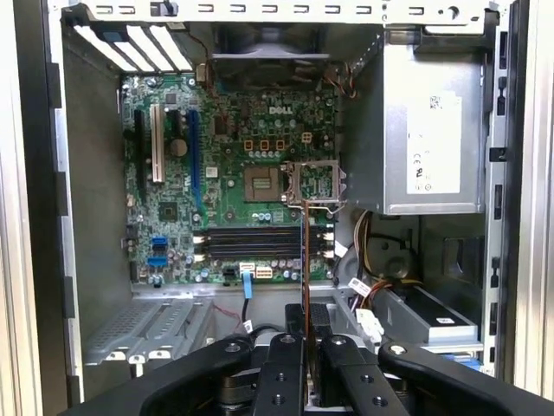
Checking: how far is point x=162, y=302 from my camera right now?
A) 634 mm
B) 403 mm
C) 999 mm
B
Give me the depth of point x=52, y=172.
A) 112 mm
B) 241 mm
B
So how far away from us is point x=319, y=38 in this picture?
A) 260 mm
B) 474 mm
A
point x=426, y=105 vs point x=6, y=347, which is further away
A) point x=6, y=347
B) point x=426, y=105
A
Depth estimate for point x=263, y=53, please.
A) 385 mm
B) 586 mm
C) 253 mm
C
